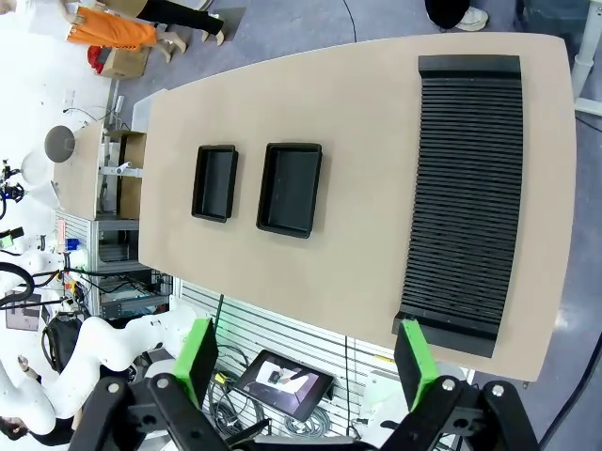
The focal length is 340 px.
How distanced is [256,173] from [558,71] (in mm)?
668

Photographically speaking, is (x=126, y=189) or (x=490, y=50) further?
(x=126, y=189)

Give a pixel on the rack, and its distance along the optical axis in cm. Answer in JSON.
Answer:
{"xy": [466, 197], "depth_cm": 49.2}

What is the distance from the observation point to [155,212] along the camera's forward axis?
103.4cm

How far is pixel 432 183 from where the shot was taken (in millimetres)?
524

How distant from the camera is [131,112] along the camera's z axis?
2875 millimetres

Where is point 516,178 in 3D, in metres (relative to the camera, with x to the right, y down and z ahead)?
(0.336, -0.087, 0.445)

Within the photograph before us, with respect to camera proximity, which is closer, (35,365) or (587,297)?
(587,297)

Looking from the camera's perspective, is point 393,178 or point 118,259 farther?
point 118,259

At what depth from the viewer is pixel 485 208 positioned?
47.4 cm

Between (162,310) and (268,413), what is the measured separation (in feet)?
5.66

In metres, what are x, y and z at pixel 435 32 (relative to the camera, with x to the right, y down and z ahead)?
(0.632, -0.946, 1.286)

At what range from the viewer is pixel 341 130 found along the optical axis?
64.3cm

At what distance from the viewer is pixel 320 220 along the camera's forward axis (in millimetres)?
679

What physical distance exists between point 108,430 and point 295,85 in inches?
29.12

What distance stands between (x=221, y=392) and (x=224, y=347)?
17.9cm

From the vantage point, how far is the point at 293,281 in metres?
0.72

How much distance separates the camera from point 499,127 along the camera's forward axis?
45.3 cm
